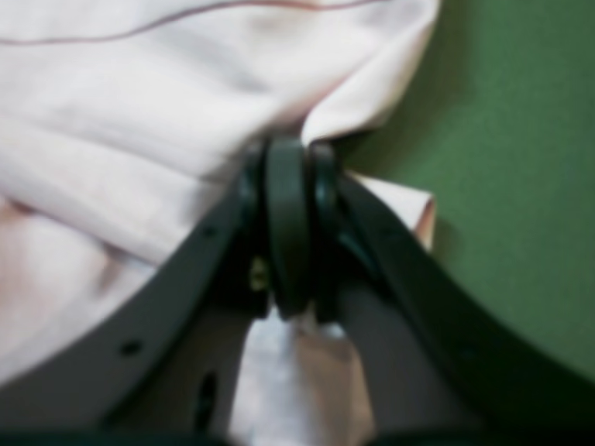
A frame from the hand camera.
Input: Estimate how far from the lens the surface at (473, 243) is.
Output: Its depth is about 116 millimeters.
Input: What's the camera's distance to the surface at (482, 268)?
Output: 116 millimeters from the camera.
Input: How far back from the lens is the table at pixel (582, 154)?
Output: Its depth is about 111 millimeters.
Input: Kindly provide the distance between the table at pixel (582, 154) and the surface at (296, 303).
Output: They're about 86 millimeters apart.
